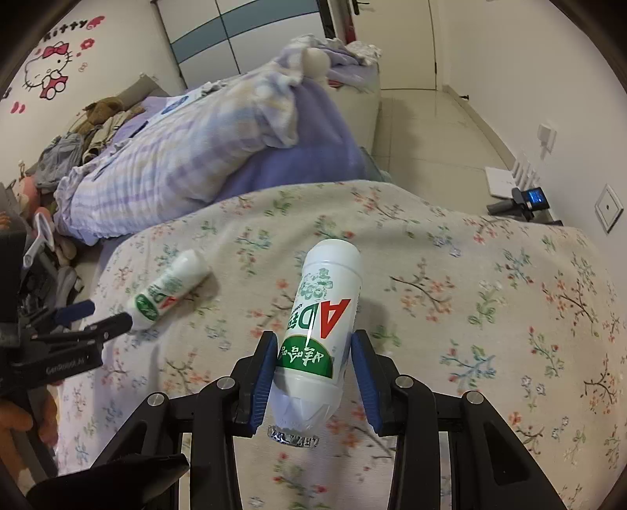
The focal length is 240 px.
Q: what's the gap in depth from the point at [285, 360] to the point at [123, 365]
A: 8.0 cm
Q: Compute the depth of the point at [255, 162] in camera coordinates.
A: 27.9 cm
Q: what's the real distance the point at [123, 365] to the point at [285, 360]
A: 21.5 cm
